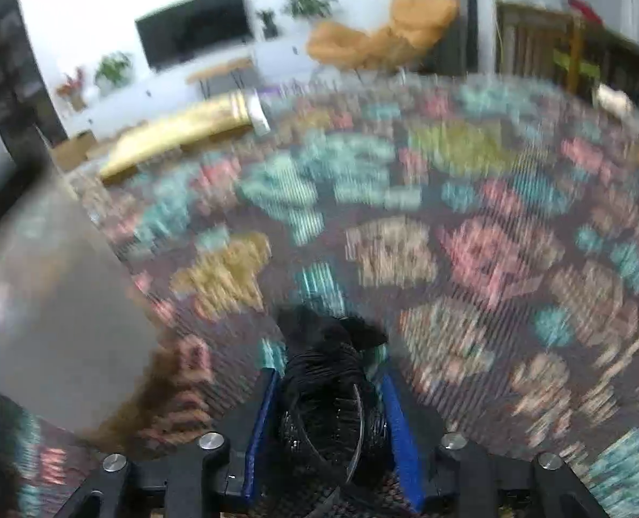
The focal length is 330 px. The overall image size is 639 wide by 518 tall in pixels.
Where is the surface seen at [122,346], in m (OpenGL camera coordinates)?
(-0.076, -0.032, -0.109)

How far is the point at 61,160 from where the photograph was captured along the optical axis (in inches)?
80.18

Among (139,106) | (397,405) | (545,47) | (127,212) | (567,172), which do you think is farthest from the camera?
(139,106)

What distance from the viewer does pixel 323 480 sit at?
3.86 inches

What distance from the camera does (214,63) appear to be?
7.076 feet

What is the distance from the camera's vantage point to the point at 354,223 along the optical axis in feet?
0.644

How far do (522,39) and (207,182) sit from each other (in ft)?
7.186

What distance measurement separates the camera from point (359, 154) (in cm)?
25.7

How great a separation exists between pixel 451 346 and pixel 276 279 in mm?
93

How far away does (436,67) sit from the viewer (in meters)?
1.892

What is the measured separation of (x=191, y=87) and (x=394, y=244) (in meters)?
2.673

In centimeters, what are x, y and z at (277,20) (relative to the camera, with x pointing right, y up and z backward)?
(-33.7, 188.1, -209.4)

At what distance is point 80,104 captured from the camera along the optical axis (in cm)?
210.3

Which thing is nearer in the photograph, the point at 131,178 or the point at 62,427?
the point at 62,427

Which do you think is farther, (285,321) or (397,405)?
(285,321)

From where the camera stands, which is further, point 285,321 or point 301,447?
point 285,321

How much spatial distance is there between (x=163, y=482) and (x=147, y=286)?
0.148m

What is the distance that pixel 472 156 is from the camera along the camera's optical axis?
24.1 centimetres

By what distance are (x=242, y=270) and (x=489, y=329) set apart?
0.428 feet

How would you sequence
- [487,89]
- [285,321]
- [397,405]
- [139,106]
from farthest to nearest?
[139,106]
[487,89]
[285,321]
[397,405]

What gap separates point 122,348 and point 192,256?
0.313 ft

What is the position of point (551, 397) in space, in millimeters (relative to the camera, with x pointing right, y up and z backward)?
(96, -55, -104)

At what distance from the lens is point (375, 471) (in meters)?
0.097
